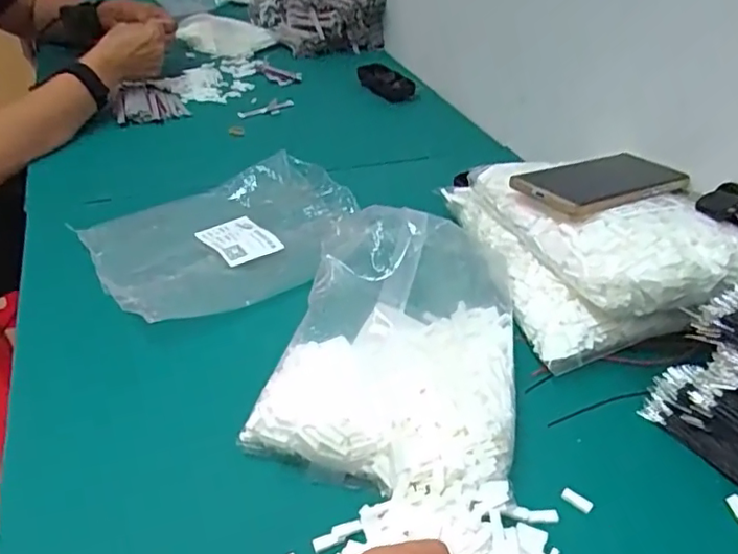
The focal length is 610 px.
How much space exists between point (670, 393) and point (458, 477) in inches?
7.55

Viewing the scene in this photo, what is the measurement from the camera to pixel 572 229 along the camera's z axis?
1.655 ft

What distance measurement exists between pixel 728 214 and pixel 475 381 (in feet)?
0.907

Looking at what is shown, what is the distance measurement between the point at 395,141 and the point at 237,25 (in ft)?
1.227

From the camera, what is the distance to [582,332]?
490 mm

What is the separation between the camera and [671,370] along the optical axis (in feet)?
1.510

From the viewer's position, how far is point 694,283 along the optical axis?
471 mm

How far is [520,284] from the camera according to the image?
537 mm

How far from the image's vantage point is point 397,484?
38.2 centimetres

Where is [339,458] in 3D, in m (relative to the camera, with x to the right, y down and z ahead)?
(-0.019, 0.117, 0.391)

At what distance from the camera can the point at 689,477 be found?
1.409ft

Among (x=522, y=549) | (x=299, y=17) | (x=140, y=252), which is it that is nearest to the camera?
(x=522, y=549)

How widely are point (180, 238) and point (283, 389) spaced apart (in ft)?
0.795

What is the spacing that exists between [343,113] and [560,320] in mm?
619

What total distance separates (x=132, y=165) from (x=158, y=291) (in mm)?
336

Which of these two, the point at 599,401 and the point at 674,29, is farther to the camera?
the point at 674,29

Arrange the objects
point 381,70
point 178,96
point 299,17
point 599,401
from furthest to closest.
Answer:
point 299,17
point 381,70
point 178,96
point 599,401

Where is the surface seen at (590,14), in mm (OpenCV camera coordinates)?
(592, -704, 1621)

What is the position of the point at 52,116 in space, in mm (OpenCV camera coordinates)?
(-376, -191, 720)

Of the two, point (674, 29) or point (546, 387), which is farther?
point (674, 29)

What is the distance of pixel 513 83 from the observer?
173.0 centimetres

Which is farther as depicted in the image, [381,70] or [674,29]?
[674,29]

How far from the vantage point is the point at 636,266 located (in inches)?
18.28
